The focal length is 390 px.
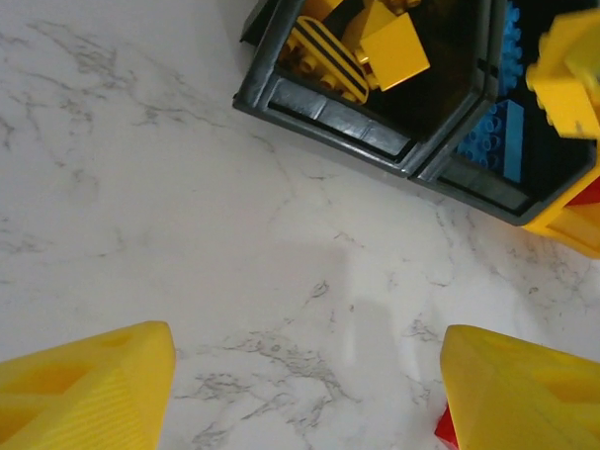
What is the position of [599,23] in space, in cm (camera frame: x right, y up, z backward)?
(11.3, 7.6, -14.3)

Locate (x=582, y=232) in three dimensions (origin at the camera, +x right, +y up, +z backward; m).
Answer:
(0.239, -0.007, -0.321)

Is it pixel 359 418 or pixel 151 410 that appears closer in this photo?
pixel 151 410

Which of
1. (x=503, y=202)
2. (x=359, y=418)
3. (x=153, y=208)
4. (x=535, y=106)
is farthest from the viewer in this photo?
(x=535, y=106)

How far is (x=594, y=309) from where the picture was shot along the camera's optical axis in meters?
0.394

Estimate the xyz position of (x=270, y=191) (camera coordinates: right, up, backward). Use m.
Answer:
(-0.018, 0.020, -0.233)

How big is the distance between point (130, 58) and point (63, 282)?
0.118 m

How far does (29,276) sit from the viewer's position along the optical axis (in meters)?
0.174

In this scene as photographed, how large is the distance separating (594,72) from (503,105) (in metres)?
0.186

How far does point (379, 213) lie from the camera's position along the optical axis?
0.888ft

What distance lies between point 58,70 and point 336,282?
0.190 meters

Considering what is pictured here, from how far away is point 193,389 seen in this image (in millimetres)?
203

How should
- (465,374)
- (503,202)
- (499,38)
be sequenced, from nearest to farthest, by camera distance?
(465,374) → (499,38) → (503,202)

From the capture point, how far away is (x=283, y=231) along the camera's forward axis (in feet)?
0.770

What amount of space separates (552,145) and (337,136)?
0.182 metres

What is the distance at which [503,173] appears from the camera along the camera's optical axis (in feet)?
0.940

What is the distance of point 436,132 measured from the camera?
0.225 m

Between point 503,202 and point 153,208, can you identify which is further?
point 503,202

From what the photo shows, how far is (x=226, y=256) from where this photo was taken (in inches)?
8.55

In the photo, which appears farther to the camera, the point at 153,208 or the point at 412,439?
the point at 412,439

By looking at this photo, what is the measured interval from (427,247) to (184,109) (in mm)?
195

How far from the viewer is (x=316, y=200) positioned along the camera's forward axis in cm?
24.8

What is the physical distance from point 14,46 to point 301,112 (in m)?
0.138
